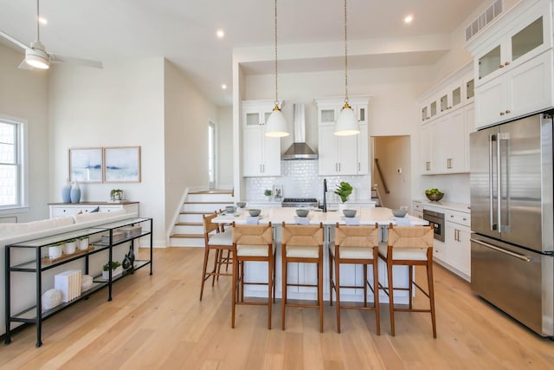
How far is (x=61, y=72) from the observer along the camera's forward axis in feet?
17.5

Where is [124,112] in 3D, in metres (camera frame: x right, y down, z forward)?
(-3.26, -1.55, 5.18)

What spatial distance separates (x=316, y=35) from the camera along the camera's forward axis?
434 cm

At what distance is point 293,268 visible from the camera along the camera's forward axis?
269cm

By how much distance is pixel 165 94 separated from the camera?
5125 mm

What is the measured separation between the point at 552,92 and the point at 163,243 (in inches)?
230

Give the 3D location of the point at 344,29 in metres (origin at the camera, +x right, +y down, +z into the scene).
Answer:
(1.15, -2.66, 4.18)

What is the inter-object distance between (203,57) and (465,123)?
4881 mm

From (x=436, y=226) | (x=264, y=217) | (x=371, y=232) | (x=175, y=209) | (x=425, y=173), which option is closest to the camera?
(x=371, y=232)

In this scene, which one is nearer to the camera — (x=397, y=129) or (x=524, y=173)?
(x=524, y=173)

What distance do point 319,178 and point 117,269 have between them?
12.4ft

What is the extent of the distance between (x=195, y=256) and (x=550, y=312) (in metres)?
4.43

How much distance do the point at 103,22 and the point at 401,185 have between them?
21.0 ft

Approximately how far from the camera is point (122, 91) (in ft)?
17.0

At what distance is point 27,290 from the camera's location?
84.0 inches

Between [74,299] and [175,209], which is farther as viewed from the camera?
[175,209]

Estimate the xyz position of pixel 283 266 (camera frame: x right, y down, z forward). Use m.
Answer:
(0.06, 0.73, 2.19)

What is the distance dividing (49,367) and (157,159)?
3950 millimetres

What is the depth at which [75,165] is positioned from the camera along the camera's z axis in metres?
5.32

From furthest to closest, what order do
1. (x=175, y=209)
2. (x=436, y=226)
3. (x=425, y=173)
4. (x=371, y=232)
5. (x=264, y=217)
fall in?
(x=175, y=209) → (x=425, y=173) → (x=436, y=226) → (x=264, y=217) → (x=371, y=232)

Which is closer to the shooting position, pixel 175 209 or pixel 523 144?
pixel 523 144

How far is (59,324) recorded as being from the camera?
2.26m

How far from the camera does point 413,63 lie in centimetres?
488
